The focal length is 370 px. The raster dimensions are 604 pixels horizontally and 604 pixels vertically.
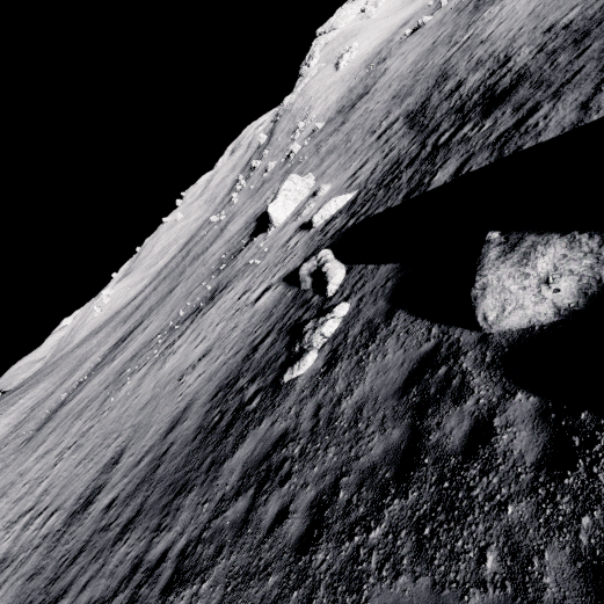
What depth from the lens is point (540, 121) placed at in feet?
35.4

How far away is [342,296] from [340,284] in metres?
0.98

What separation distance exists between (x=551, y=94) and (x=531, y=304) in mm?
9637

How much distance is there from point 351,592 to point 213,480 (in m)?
5.78

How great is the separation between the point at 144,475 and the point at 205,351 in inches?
281

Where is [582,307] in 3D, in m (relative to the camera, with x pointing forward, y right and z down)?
(5.48, 3.99, 0.06)

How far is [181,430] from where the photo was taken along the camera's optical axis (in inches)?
570

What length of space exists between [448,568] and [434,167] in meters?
13.8

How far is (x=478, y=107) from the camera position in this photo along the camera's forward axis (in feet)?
53.9

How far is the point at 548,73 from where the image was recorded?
13.2 metres

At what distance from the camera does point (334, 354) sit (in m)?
10.00

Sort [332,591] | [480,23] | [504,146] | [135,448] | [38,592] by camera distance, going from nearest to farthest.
[332,591] → [504,146] → [38,592] → [135,448] → [480,23]

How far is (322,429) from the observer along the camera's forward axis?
8.21 meters

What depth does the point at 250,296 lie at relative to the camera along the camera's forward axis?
2159 centimetres

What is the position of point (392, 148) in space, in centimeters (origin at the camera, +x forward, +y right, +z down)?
(2256, 553, -950)

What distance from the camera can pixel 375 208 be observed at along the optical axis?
1676cm

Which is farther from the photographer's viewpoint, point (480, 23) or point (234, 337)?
point (480, 23)

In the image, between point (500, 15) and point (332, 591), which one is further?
point (500, 15)

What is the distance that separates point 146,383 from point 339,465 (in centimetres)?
1994

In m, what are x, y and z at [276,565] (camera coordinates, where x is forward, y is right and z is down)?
(6.53, -0.45, 4.39)

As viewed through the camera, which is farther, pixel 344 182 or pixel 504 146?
pixel 344 182

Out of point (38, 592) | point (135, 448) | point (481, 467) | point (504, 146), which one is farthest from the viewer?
point (135, 448)

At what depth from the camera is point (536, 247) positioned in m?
6.45
